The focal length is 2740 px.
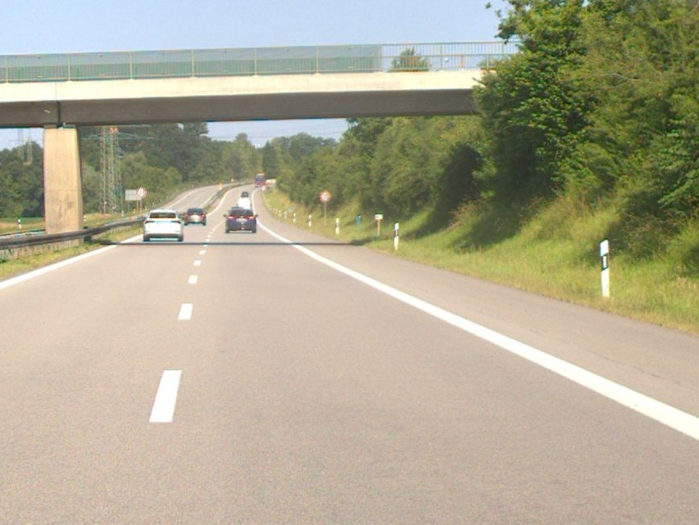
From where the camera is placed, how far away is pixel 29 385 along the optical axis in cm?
2284

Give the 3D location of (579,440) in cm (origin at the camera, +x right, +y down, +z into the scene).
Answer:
(147, 112, 1754)

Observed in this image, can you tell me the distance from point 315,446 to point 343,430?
1.22m

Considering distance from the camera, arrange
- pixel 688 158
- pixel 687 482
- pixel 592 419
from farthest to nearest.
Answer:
pixel 688 158 → pixel 592 419 → pixel 687 482

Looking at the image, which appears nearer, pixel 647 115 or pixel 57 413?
pixel 57 413

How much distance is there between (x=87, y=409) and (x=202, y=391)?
2.29 metres

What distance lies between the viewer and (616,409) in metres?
20.3

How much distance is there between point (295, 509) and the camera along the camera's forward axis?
539 inches

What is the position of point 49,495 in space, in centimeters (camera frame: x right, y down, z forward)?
(-155, 120, 1417)

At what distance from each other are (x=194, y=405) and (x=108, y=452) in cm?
390

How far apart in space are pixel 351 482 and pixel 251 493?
856 millimetres

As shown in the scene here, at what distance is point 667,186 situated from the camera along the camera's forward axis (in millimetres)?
66664

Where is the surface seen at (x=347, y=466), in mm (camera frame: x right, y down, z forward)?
(-9, 1173, 15882)

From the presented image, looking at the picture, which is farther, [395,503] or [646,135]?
[646,135]

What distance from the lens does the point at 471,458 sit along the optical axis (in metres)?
16.2

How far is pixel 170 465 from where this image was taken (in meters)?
15.9

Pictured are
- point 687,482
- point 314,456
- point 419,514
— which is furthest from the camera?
point 314,456

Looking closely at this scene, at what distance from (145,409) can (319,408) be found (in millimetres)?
1269

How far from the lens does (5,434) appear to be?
58.6 feet

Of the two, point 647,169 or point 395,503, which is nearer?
point 395,503

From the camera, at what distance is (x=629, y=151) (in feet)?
236

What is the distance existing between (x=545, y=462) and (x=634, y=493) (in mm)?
1746

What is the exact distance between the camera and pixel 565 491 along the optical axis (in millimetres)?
14478
